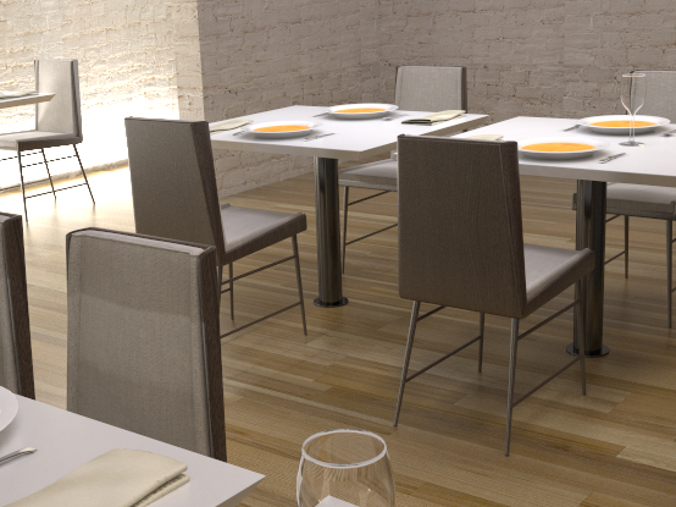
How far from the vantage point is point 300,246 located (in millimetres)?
5556

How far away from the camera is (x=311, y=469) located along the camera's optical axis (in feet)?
2.99

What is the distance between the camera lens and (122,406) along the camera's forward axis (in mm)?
2079

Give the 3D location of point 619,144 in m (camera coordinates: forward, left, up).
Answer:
(3.68, -0.93, 0.36)

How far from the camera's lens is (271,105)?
23.3ft

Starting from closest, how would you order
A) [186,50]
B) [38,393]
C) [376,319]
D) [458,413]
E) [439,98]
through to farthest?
[458,413] → [38,393] → [376,319] → [439,98] → [186,50]

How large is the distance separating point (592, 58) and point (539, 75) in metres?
0.38

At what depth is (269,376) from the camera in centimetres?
380

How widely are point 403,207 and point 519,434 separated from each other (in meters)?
0.77

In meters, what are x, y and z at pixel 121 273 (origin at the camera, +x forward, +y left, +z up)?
(2.04, 0.41, -0.04)

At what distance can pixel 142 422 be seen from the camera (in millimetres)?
2056

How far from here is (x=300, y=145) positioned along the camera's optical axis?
392 cm

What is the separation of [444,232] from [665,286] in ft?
6.25

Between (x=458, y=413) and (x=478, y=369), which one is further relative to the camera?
(x=478, y=369)

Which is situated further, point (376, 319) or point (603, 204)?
point (376, 319)

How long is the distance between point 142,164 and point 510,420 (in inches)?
61.6

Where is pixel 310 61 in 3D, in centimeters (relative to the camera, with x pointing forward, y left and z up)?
(738, 19, 131)

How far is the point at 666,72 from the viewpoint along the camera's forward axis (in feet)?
14.6

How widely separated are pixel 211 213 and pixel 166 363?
171 cm

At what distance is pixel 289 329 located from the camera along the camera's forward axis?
4.29 metres

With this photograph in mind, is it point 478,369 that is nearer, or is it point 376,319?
point 478,369

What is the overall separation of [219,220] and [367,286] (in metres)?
1.27

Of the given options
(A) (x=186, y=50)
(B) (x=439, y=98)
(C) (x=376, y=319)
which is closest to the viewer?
(C) (x=376, y=319)
